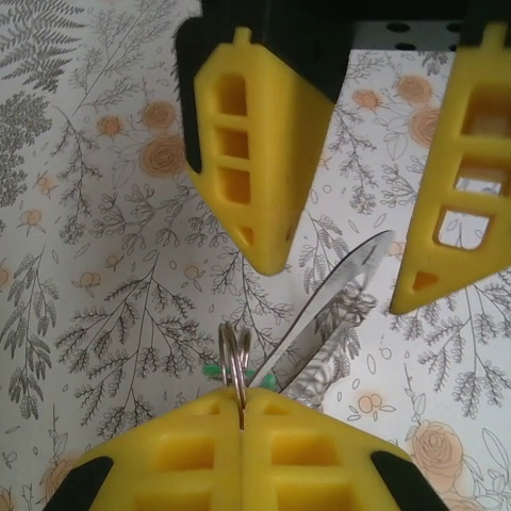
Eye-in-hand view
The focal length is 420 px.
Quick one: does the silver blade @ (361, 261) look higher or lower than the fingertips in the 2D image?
higher
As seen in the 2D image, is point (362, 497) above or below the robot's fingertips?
below
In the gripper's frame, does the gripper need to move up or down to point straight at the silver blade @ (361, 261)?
down
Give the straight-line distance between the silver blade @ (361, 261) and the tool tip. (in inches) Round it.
7 inches
